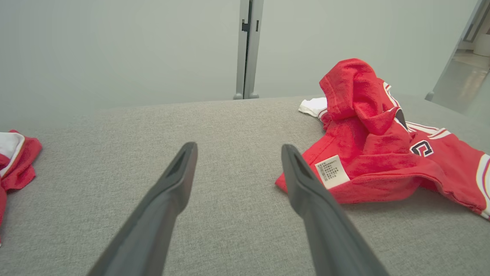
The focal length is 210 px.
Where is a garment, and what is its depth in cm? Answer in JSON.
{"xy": [379, 155], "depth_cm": 22.5}
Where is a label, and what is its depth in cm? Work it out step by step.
Location: (329, 168)
Opposite edges: (326, 159), (337, 184)
Size in pixels = √((337 − 326)² + (184 − 159)²) = 27 px
True size ≈ 2.9 cm
Depth = focal length × true size ÷ size in pixels = 210 × 2.9 ÷ 27 = 22.6 cm
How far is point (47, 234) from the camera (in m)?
0.188
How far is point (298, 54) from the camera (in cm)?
81.2
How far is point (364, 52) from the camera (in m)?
0.875
